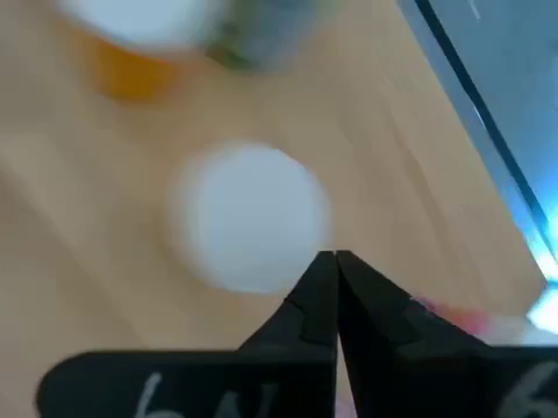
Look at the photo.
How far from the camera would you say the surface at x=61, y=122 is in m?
0.152
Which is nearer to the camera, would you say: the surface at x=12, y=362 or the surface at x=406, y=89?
surface at x=12, y=362
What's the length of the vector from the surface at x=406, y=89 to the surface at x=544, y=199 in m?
1.804
